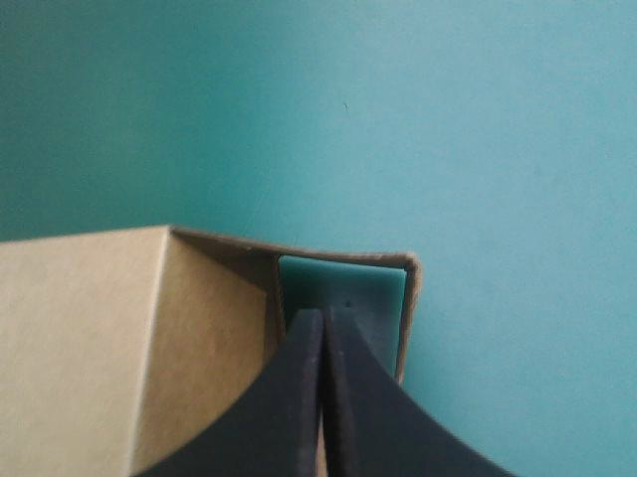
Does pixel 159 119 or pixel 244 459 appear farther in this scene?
pixel 159 119

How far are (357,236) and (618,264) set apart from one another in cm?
19.0

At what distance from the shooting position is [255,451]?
0.06 metres

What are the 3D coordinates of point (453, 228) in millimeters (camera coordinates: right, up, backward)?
(106, -10, -385)

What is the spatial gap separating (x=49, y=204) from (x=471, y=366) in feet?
1.27

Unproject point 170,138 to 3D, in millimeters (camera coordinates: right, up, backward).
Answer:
(-133, 70, -448)

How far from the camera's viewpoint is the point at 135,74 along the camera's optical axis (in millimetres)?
471

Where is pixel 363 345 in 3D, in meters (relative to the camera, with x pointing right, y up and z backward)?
(0.009, -0.026, -0.099)

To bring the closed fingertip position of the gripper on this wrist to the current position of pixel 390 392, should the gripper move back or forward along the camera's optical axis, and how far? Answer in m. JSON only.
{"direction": "back", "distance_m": 0.040}

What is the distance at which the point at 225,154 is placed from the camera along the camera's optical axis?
436 mm

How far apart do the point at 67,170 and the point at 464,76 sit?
365 millimetres

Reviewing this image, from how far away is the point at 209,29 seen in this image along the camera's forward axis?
471 millimetres

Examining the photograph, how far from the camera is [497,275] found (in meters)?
0.37

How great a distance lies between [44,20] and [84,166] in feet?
0.57

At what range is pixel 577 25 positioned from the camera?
41.4cm

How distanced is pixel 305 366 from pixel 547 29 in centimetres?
42.4

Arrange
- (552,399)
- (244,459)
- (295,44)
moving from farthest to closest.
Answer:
(295,44) > (552,399) > (244,459)

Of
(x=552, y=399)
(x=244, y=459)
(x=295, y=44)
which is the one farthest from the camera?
(x=295, y=44)

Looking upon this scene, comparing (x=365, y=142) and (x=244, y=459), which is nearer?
(x=244, y=459)

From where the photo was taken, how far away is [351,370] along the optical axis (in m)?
0.09

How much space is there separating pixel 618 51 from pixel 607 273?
185 millimetres

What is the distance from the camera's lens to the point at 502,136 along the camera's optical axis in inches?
15.72

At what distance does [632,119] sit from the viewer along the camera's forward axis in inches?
15.20

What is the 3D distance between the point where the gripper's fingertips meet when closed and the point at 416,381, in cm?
26.4

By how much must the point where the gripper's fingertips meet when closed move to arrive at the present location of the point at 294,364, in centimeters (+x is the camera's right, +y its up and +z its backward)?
(-0.6, 0.5, 3.1)

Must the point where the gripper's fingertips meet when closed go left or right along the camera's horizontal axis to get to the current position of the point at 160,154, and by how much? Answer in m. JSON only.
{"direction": "left", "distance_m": 0.143}
